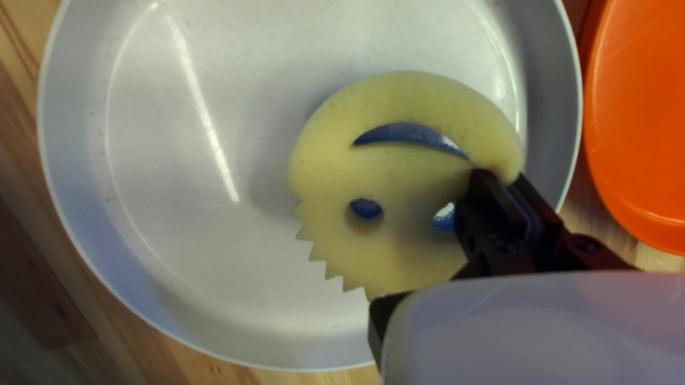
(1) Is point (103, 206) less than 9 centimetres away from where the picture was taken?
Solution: no
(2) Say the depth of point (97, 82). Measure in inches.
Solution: 6.7
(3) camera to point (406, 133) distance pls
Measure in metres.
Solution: 0.149
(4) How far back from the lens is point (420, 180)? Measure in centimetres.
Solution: 14.9
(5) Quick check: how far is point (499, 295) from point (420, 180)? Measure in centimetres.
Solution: 8.0
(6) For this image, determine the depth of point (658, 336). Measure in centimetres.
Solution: 6.5
